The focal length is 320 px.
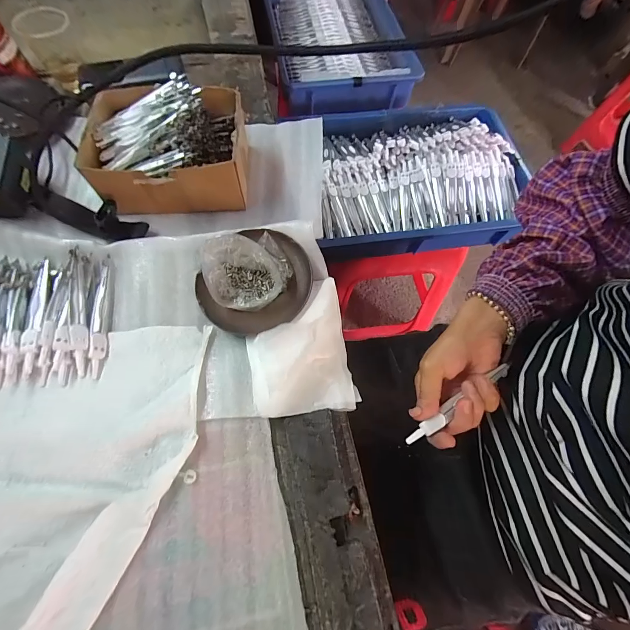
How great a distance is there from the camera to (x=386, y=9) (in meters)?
0.839

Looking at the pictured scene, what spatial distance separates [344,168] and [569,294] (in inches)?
14.92

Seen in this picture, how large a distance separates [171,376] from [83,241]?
18.6cm

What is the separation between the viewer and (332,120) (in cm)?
58.6

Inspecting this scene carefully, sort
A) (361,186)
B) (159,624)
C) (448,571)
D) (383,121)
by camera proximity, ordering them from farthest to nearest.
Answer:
(383,121) → (361,186) → (448,571) → (159,624)

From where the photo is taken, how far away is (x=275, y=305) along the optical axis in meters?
0.330

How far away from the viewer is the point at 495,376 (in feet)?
1.056

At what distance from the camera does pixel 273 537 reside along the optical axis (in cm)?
25.6

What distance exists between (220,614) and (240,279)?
10.87 inches

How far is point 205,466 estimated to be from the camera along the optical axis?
10.86 inches

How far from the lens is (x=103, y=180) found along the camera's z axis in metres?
0.329

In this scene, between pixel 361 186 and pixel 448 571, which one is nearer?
pixel 448 571

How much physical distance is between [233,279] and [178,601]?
26.8 centimetres

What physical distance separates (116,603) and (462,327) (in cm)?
36.0

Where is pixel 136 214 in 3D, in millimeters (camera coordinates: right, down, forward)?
(-208, -118, 377)

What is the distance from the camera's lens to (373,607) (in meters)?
0.229

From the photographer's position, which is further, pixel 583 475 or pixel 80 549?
pixel 583 475

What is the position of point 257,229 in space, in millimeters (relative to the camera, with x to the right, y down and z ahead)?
(-62, -93, 351)

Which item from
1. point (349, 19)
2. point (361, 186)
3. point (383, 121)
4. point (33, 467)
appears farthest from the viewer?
point (349, 19)

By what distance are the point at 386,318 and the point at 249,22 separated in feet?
2.492

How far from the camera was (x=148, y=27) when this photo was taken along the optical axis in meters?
0.525

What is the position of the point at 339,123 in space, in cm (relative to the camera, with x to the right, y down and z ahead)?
(4.5, -35.2, 59.3)
